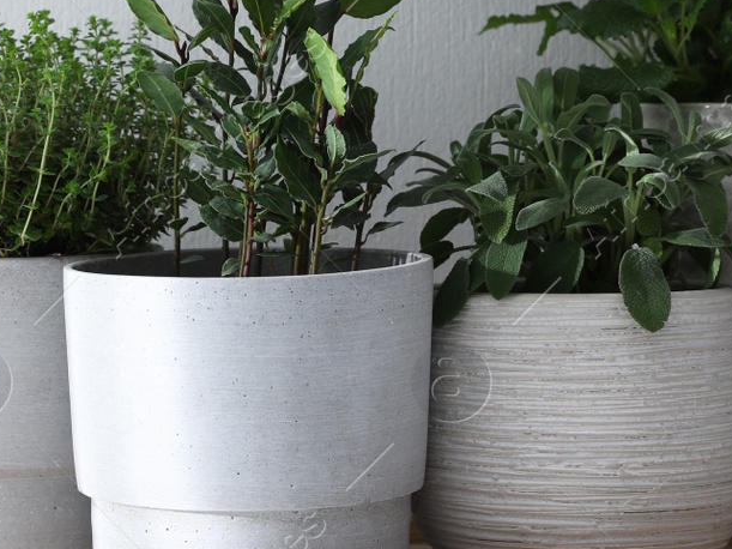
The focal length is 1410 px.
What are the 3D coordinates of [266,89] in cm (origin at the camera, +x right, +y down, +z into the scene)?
(-6, -11, 80)

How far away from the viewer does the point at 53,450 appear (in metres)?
0.86

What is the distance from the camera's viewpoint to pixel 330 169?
769 mm

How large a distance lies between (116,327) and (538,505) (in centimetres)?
26

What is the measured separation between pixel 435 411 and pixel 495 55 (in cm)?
33

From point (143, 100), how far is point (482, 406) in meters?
0.27

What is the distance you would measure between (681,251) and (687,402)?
99 mm

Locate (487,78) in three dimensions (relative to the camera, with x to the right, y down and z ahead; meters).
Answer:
(0.09, -0.14, 1.05)

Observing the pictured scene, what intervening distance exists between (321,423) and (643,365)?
0.61 ft

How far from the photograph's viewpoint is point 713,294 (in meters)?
0.82

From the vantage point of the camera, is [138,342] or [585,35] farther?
[585,35]

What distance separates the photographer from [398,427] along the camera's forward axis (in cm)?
77

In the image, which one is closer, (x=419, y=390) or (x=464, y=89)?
(x=419, y=390)

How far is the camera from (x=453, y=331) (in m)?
0.82

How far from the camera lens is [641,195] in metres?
0.81

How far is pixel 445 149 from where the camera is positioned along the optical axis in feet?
3.44

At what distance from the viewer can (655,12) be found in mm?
892

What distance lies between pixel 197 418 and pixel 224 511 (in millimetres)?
54

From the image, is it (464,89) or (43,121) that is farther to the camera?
(464,89)

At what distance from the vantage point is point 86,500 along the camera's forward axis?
0.89m

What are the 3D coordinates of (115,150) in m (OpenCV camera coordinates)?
(-0.15, -0.08, 0.85)
